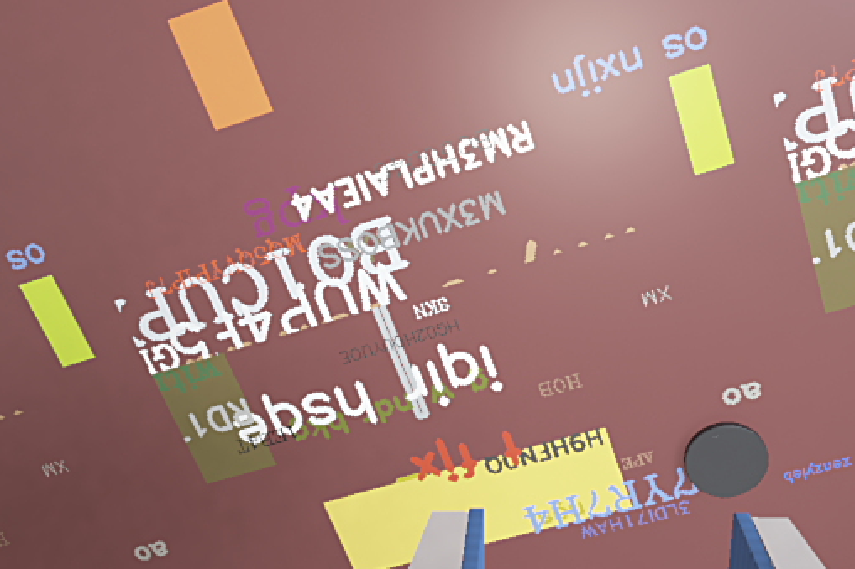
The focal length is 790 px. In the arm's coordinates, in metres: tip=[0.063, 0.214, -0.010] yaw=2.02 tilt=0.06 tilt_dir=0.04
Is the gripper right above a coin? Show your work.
Coin: at (726, 459)
Where the gripper would land: (581, 281)
Offset right in the picture ≈ 0.036 m
Offset up in the picture ≈ -0.044 m
Picture right, in the arm's axes = (cos(yaw), sin(yaw)) = (cos(2.02), sin(2.02)) = (-0.434, 0.901)
Picture up, in the arm's axes = (-sin(yaw), cos(yaw)) = (-0.901, -0.434)
Move = offset right · picture right + offset up · picture up = 0.036 · (-0.434, 0.901) + (-0.044) · (-0.901, -0.434) = (0.024, 0.052) m
New position = tip + move = (0.063, 0.214) + (0.024, 0.052) = (0.087, 0.266) m
Length of the move = √(0.024² + 0.052²) = 0.057 m
Lined up (within 0.02 m)? 0.057 ≥ 0.02, so no
